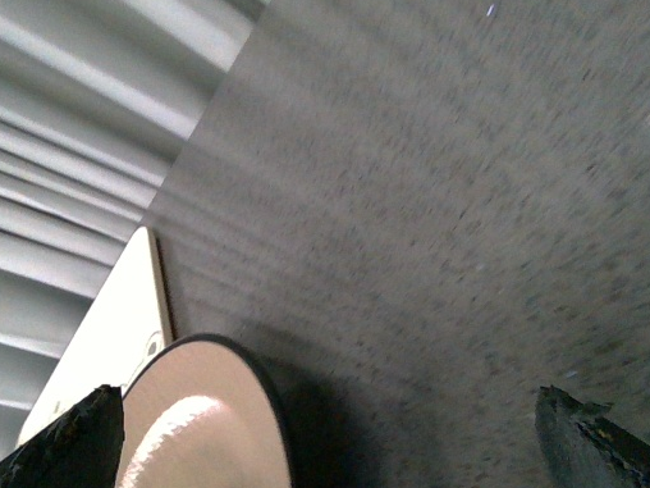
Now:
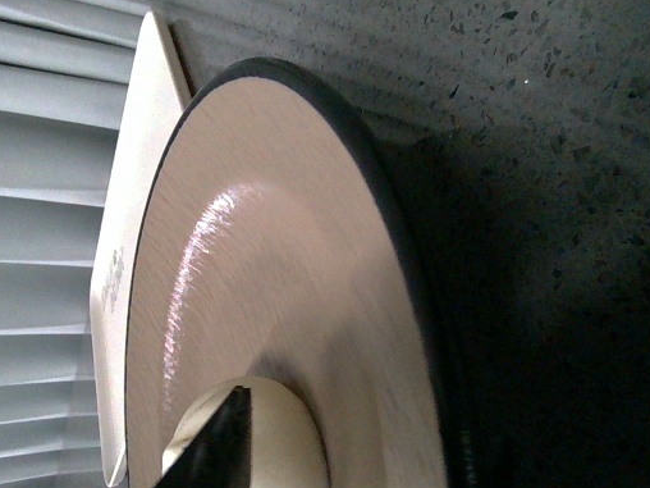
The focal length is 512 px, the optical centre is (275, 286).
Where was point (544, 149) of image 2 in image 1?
[368, 412]
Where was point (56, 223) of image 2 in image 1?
[7, 364]
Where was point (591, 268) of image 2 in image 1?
[383, 480]
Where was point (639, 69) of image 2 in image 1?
[405, 386]
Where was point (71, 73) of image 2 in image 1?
[62, 250]
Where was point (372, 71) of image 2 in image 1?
[292, 337]
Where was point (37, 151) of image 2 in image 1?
[12, 303]
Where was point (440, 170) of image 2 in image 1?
[321, 409]
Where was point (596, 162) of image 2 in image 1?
[388, 425]
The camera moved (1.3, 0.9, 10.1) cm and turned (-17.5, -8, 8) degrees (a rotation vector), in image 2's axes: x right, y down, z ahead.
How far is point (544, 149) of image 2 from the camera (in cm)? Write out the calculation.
In image 1: (368, 412)
Lens distortion: small
Corrected for the turn = (368, 412) rotated by (17.5, 8, -8) degrees = (447, 236)
Shift in x = 447 - 544 = -97 px
Pixels from centre = 447 - 275 = 172 px
Depth = (focal length * move right - pixels from centre * move ahead) / shift = (512 * 1.3 - 172 * 10.1) / (-97) = (665.6 - 1737.2) / (-97) = -1071.6 / (-97) = 11.0 cm
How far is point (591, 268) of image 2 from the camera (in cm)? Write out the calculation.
In image 1: (383, 480)
Lens distortion: small
Corrected for the turn = (383, 480) rotated by (17.5, 8, -8) degrees = (467, 299)
Shift in x = 467 - 591 = -124 px
Pixels from centre = 467 - 275 = 192 px
Depth = (focal length * move right - pixels from centre * move ahead) / shift = (512 * 1.3 - 192 * 10.1) / (-124) = (665.6 - 1939.2) / (-124) = -1273.6 / (-124) = 10.3 cm
